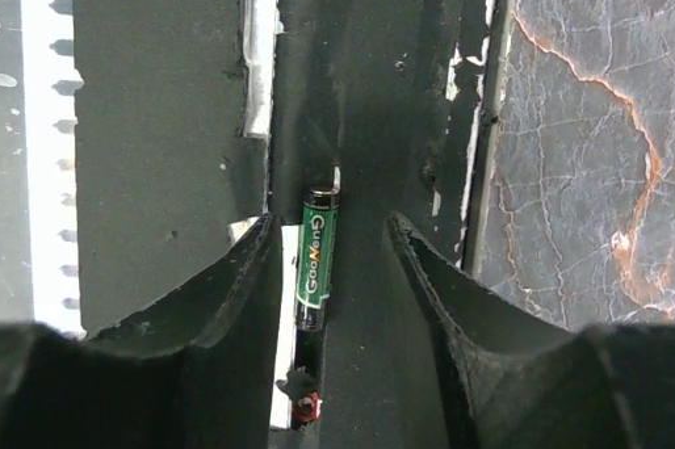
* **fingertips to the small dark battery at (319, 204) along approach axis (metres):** 0.011
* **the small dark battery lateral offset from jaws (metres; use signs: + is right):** -0.004
